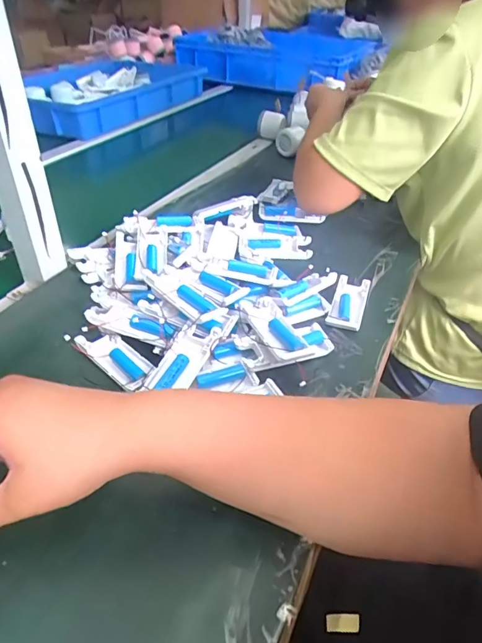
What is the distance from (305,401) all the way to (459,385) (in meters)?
0.480

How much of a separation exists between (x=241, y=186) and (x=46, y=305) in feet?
1.671

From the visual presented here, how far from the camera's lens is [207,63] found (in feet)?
5.036

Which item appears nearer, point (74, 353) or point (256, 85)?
point (74, 353)

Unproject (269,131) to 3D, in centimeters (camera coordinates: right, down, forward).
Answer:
(7.0, -47.5, 112.9)

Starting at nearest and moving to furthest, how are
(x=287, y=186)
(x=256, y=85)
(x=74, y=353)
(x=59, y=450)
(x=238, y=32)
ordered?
(x=59, y=450) < (x=74, y=353) < (x=287, y=186) < (x=256, y=85) < (x=238, y=32)

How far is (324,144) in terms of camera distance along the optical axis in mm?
586

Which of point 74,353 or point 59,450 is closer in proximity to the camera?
point 59,450

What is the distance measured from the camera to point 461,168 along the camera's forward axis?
57.8cm

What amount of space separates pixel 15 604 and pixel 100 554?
58 mm

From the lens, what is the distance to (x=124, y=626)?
0.963ft

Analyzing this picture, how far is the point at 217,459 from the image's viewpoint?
0.997 ft

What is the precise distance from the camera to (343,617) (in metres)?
0.459

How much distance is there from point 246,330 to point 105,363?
0.505ft

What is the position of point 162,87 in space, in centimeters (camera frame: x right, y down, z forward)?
(-21.5, -63.9, 123.3)

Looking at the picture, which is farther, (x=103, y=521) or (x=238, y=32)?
(x=238, y=32)

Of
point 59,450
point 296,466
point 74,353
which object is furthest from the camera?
point 74,353

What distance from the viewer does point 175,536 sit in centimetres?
33.0

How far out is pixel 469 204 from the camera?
0.581m

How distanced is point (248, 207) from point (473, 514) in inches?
20.91

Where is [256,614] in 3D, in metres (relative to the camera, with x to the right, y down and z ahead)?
(0.010, 0.193, 0.299)

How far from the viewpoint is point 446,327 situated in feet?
2.233

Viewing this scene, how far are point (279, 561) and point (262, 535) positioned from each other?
0.021 meters
